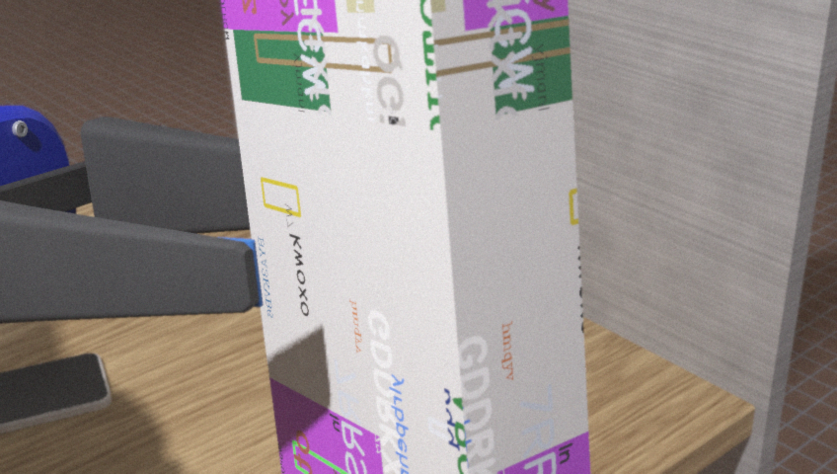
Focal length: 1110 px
> Who's farther from the camera here, pixel <309, 313> or pixel <549, 118>? Tell me briefly.
Between pixel <309, 313> and pixel <549, 118>, the greater distance from the camera belongs to pixel <309, 313>.
> Who's farther from the camera here, pixel <82, 359> or pixel <390, 46>? Tell me briefly.
Between pixel <82, 359> and pixel <390, 46>, the greater distance from the camera belongs to pixel <82, 359>.
> Who's farther from the camera here, pixel <440, 111> or pixel <596, 469>? Tell me briefly.
Between pixel <440, 111> and pixel <596, 469>, the greater distance from the camera belongs to pixel <596, 469>.
> Distance of pixel <510, 184> from the lens? Tell me briefly.
In this image, the depth of pixel <510, 184> is roughly 22.5 centimeters.
> Estimate the true distance between pixel <596, 469> and pixel <82, 359>. Tell me briefly.
Between pixel <596, 469> and pixel <82, 359>, the distance is 40.0 centimeters.
